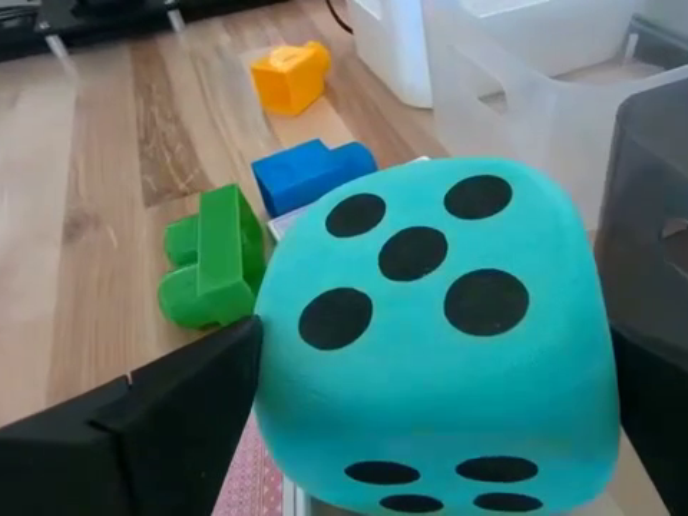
depth from camera for the die seen at (435,349)
Answer in inches. Digits only. 3.7
How far is the spot at (510,211) from where the picture was taken? Answer in inches. Digits only. 4.2
What is the depth value of the spot at (310,338)? Answer in inches. Digits only. 4.2
Estimate the real-world distance between the die seen at (435,349) and the spot at (252,389). Answer in inches. Digits only. 1.6
Depth estimate for the spot at (205,357), please. Answer in inches. Digits only. 3.4
Measure the spot at (510,211) to the spot at (556,247), straight line. Answer in inches. Digits only. 0.6
